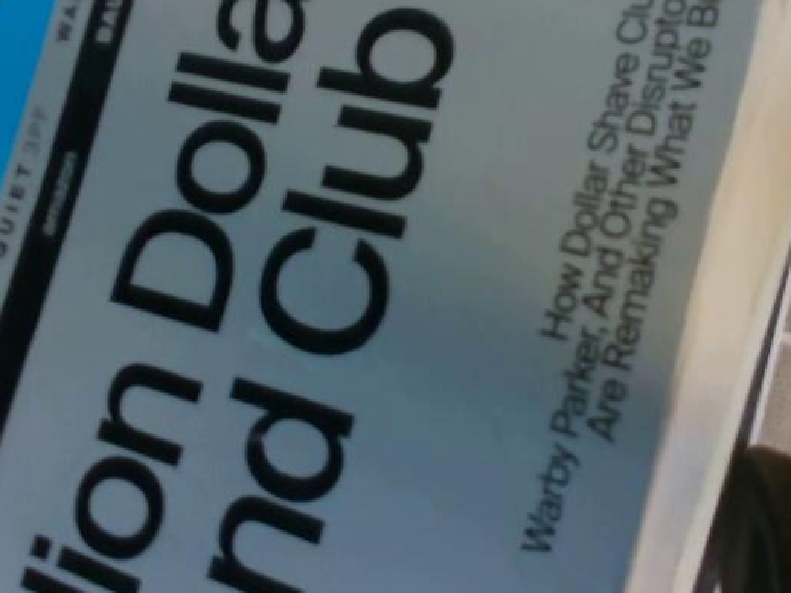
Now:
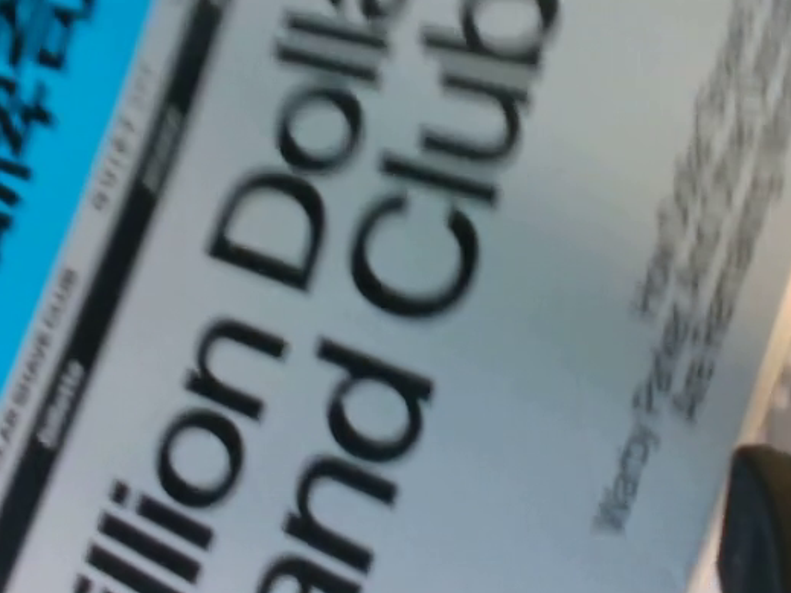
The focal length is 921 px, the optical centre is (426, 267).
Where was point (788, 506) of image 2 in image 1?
on the gripper
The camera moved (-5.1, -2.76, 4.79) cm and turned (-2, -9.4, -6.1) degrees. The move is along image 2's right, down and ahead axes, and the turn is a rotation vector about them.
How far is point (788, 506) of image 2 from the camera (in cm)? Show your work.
In image 1: it moves with the camera, so can't triangulate
Depth by eye ≈ 9.7 cm
